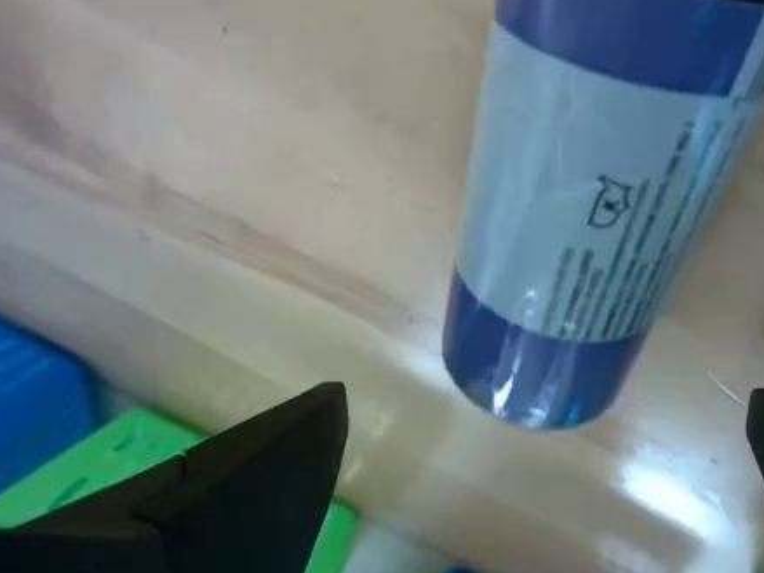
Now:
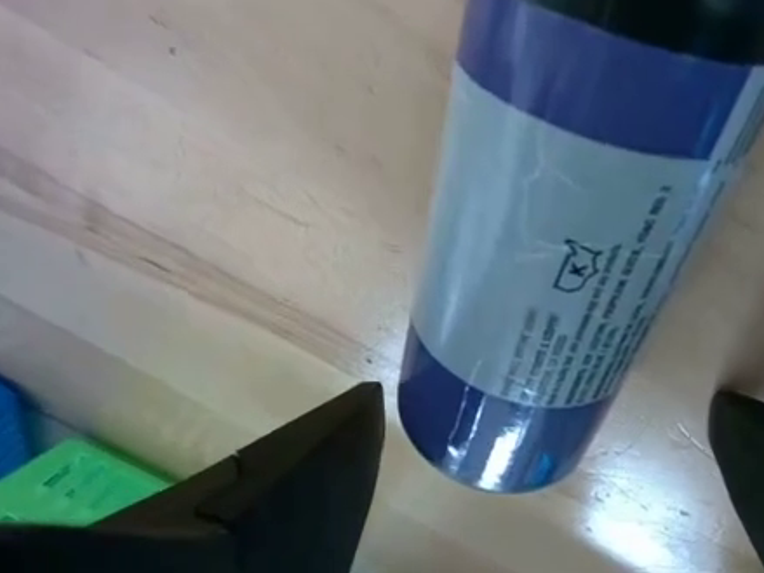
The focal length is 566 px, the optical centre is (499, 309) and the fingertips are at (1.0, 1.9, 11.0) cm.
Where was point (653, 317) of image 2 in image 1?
[680, 253]
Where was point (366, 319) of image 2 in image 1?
[407, 279]
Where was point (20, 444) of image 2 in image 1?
[87, 415]
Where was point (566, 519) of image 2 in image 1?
[600, 470]
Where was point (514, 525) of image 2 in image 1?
[550, 478]
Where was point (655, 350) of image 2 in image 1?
[684, 298]
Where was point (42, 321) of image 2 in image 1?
[105, 297]
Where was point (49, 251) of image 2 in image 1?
[112, 230]
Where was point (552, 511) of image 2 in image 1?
[586, 462]
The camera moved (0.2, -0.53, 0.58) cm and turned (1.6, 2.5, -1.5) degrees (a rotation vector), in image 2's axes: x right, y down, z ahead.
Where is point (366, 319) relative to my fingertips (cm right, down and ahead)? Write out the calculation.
Match in image 1: (407, 279)
Lens distortion: small
Corrected for the turn = (407, 279) rotated by (-1.6, -2.5, 1.5) degrees = (382, 292)
Parallax in y = 292 − 319 = -27 px
Pixels from centre = 292 − 309 = -17 px
Depth = (focal length × move down − pixels from centre × move ahead) ÷ parallax = (566 × (-0.53) − (-17) × 0.58) ÷ (-27) = (-299.98 − (-9.86)) ÷ (-27) = -290.12 ÷ (-27) = 10.7 cm
Right of the camera = (x − centre x) × depth ÷ focal length = (366 − 499) × 10.7 ÷ 566 = -2.5 cm
Down from the camera = (y − centre y) × depth ÷ focal length = (319 − 309) × 10.7 ÷ 566 = 0.2 cm
Offset = (right, down, depth) − fingertips = (-2.5, 0.2, 10.7) − (1.0, 1.9, 11.0) = (-3.5, -1.7, -0.3) cm
Between the fingers? maybe
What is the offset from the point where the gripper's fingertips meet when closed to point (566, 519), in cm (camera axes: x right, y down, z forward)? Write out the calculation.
Match in image 1: (600, 470)
Lens distortion: small
Corrected for the turn = (600, 470) rotated by (-1.6, -2.5, 1.5) degrees = (571, 488)
Parallax in y = 488 − 519 = -31 px
Pixels from centre = 488 − 309 = 179 px
Depth = (focal length × move down − pixels from centre × move ahead) ÷ parallax = (566 × (-0.53) − 179 × 0.58) ÷ (-31) = (-299.98 − 103.82) ÷ (-31) = -403.8 ÷ (-31) = 13.0 cm
Right of the camera = (x − centre x) × depth ÷ focal length = (566 − 499) × 13.0 ÷ 566 = 1.5 cm
Down from the camera = (y − centre y) × depth ÷ focal length = (519 − 309) × 13.0 ÷ 566 = 4.8 cm
Offset = (right, down, depth) − fingertips = (1.5, 4.8, 13.0) − (1.0, 1.9, 11.0) = (0.5, 2.9, 2.0) cm
Between the fingers? no
